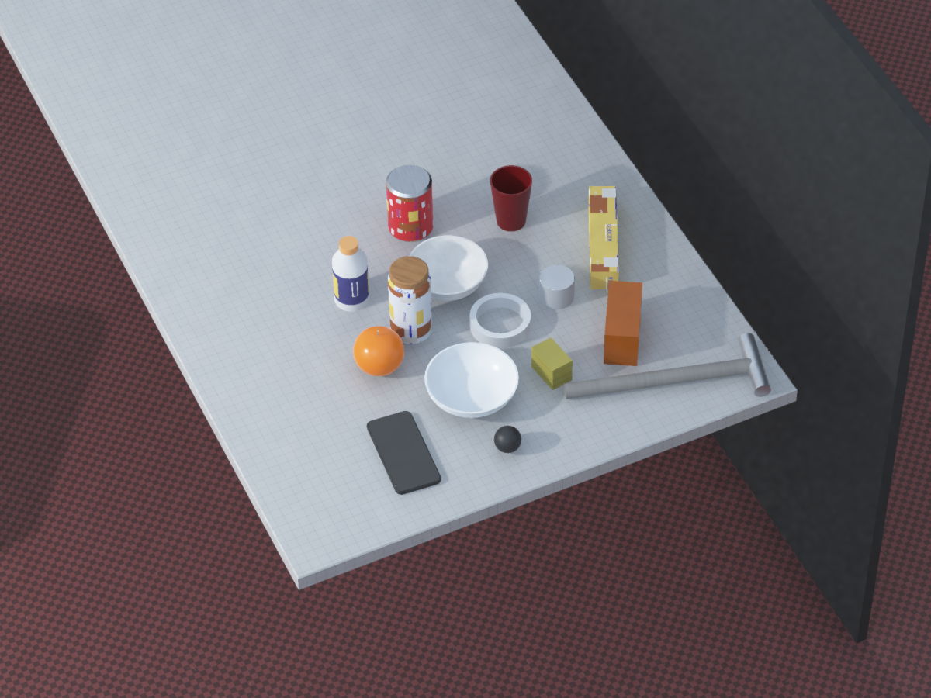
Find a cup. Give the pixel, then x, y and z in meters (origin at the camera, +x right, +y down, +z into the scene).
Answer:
(510,196), at (0.073, -0.244, 4.599)

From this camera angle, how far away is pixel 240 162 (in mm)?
4788

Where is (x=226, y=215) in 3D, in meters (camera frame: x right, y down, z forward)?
(-0.391, -0.219, 4.708)

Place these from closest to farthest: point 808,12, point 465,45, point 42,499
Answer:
point 808,12 < point 465,45 < point 42,499

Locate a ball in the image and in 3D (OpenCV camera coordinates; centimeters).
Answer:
(507, 439), at (6.4, 13.6, 433.7)

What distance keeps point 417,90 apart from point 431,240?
1.312 feet

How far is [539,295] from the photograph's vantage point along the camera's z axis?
14.991ft

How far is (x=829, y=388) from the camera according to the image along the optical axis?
4.792 m

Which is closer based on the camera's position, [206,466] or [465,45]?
[465,45]

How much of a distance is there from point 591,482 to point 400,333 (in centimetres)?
92.4

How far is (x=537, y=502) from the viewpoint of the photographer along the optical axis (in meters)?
5.283

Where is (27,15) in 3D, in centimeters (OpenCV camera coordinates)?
(-76.8, -58.4, 503.5)

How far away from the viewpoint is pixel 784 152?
463.8 cm

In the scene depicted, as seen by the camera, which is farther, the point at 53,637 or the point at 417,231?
the point at 53,637

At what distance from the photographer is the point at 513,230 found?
4673 mm

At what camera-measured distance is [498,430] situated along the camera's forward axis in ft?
14.279

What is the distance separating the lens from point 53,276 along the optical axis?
18.616 feet

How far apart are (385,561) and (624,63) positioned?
0.997 m

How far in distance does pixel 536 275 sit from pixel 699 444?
2.879 ft
